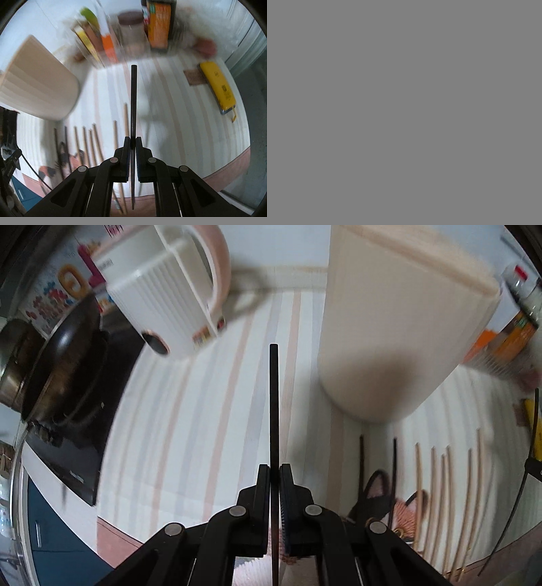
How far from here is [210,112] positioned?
18.7cm

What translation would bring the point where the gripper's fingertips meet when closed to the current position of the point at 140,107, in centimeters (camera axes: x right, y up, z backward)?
(1.4, 5.0, -8.3)

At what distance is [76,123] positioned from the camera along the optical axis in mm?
216

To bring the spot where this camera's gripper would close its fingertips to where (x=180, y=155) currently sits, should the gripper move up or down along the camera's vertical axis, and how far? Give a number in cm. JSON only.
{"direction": "down", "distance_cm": 4.4}

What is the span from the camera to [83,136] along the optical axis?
8.09 inches

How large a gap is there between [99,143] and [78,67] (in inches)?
9.24

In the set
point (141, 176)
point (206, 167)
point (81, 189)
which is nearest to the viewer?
point (81, 189)

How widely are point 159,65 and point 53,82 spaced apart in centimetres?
25.2

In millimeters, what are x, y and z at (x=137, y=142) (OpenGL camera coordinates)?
(4, -31, -106)

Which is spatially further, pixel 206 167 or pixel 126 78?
pixel 126 78

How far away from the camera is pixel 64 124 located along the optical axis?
0.719ft

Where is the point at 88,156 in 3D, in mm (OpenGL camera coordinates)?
(-95, -91, -188)

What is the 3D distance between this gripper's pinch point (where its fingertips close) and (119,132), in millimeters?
80

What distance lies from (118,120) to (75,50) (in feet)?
0.923

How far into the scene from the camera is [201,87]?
0.686 feet

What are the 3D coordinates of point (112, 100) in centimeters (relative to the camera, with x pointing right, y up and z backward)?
(-4.5, 3.0, -22.3)

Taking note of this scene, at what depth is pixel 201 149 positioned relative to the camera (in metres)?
0.169

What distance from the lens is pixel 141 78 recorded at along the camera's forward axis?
22.9 centimetres

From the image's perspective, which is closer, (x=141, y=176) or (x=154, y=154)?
(x=141, y=176)

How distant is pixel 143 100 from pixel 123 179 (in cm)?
17.1

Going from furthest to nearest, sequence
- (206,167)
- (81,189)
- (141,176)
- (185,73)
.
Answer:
(185,73)
(206,167)
(141,176)
(81,189)

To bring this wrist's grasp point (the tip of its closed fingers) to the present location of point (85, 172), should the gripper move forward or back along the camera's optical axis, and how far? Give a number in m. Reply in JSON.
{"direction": "back", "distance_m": 0.070}

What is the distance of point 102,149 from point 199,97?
9.67 inches

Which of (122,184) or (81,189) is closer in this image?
(81,189)

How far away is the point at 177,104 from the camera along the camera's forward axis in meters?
0.205

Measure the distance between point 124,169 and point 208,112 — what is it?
21.8cm

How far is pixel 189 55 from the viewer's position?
235mm
